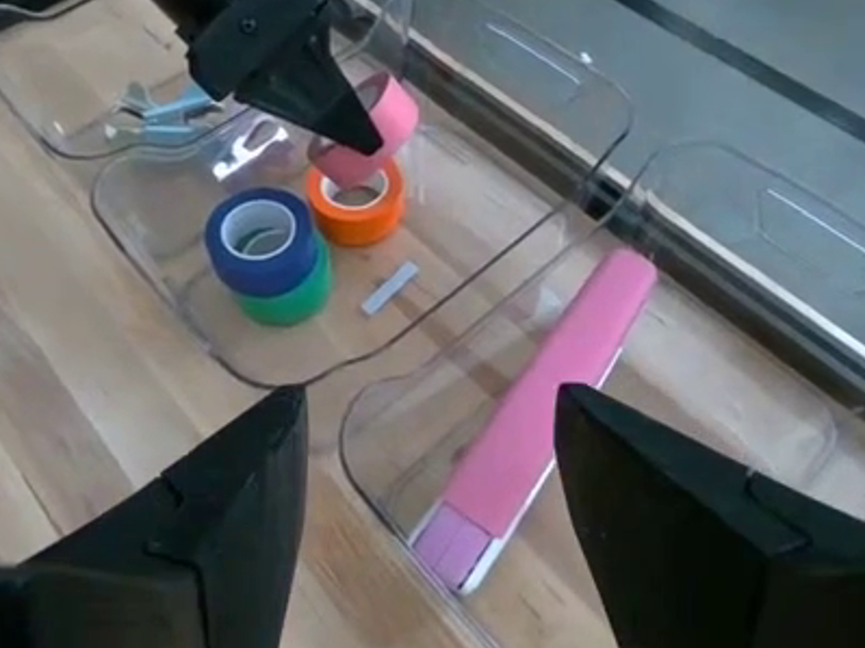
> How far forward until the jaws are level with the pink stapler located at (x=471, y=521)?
157 mm.
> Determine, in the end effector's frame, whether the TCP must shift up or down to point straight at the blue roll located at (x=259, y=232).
Down.
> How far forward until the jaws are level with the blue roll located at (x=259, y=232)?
304 mm.
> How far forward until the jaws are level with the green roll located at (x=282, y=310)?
288 mm.
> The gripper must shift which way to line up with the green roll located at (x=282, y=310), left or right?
Left.
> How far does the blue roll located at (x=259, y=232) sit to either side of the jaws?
Left 77 mm.
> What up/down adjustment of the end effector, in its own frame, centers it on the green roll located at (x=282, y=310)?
Down 100 mm.
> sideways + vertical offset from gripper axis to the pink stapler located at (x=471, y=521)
Right 33 mm, down 145 mm.
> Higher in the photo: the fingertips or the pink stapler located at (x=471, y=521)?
The fingertips.
